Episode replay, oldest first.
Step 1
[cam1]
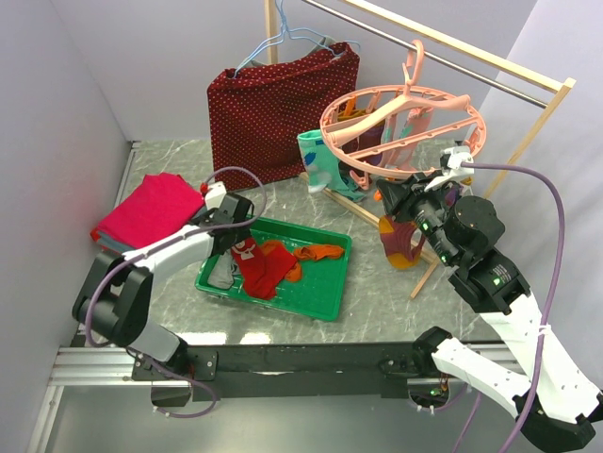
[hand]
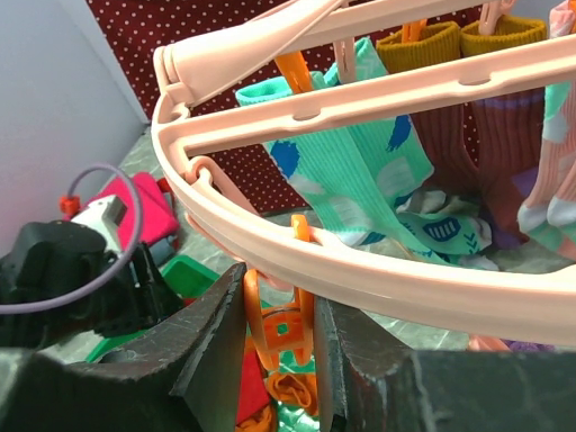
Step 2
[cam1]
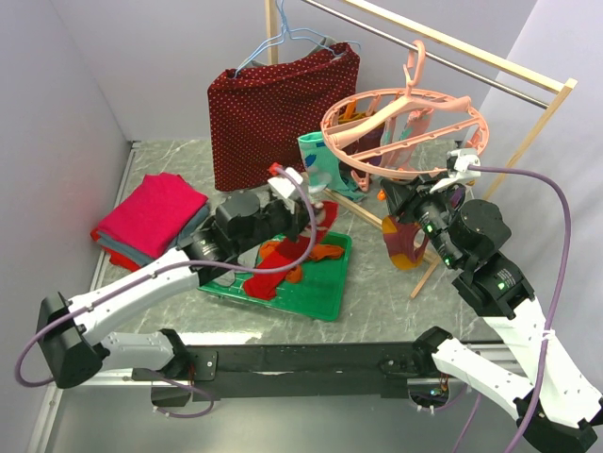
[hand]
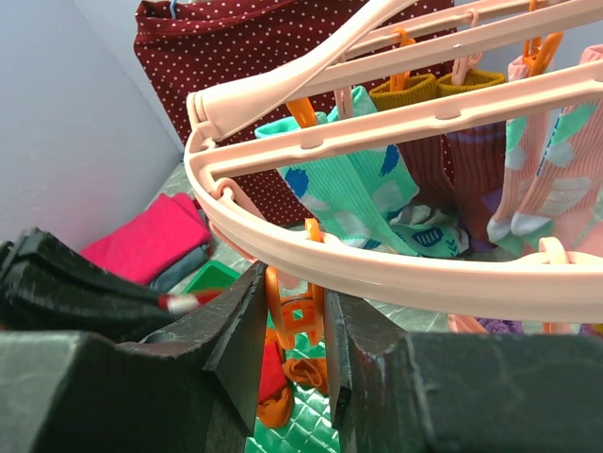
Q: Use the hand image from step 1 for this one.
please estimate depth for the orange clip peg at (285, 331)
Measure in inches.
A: 5.6
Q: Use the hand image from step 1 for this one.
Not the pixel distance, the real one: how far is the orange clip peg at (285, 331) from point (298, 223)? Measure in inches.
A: 1.5
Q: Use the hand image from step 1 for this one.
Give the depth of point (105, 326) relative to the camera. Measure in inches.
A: 17.8
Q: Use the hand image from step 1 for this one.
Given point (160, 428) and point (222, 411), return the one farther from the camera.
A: point (222, 411)
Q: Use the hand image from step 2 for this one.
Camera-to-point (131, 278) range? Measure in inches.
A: 27.3
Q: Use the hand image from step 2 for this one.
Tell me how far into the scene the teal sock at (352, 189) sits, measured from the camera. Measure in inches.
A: 15.7
